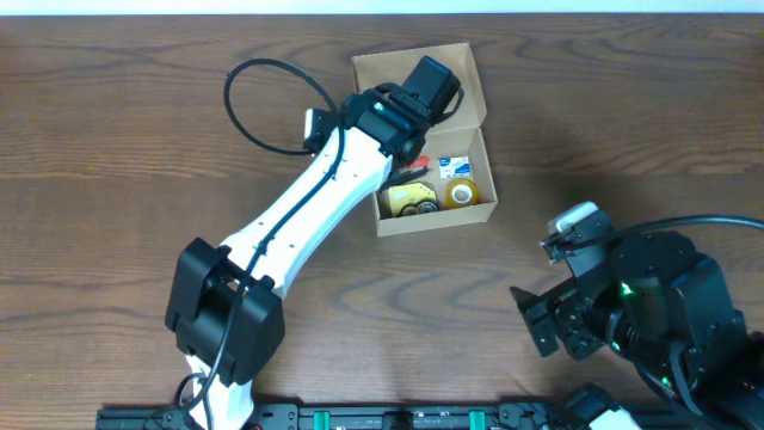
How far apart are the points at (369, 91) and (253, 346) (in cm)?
27.4
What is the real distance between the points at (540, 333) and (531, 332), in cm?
0.8
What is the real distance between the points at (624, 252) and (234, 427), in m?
0.496
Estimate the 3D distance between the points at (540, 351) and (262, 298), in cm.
27.3
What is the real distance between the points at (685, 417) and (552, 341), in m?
0.150
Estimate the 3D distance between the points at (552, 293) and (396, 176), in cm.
29.3
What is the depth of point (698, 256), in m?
0.367
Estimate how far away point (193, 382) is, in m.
0.582
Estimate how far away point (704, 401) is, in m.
0.365
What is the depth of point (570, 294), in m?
0.492
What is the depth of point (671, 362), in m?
0.401
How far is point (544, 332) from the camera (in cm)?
51.4
